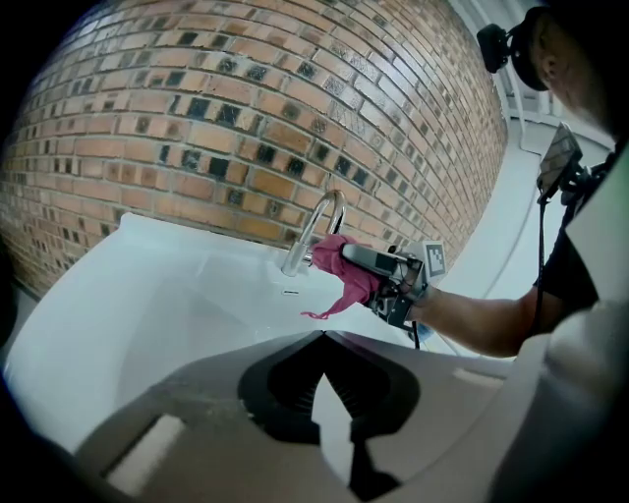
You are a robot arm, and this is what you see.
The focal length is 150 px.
- Could you tell me how far apart the surface at x=308, y=156 and the pink cloth at x=351, y=275 really are? Use cm.
- 31.7 cm.
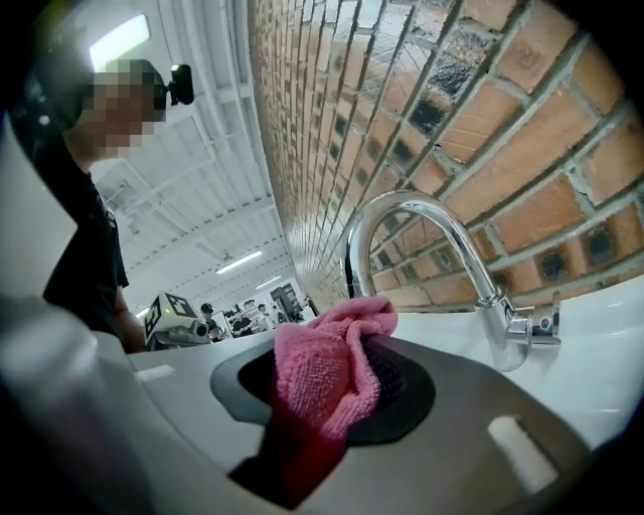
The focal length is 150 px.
- Could you tell me how far apart the surface at x=405, y=208 and the chrome faucet at x=462, y=238 really are? Use cm.
- 7.0 cm.
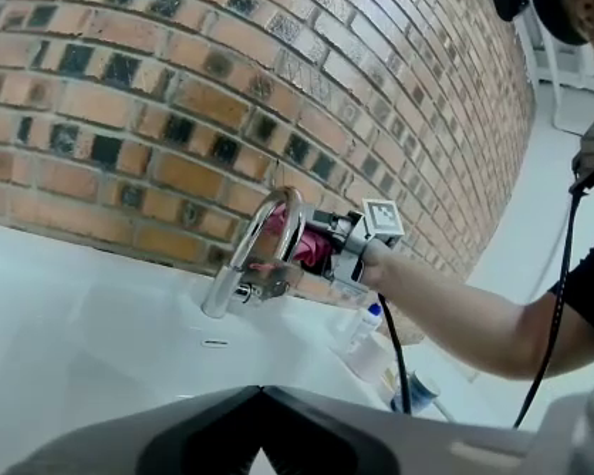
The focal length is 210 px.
- Could you tell me how far apart the surface at x=301, y=115 and the faucet at x=223, y=289 really are? Use cm.
- 34.0 cm.
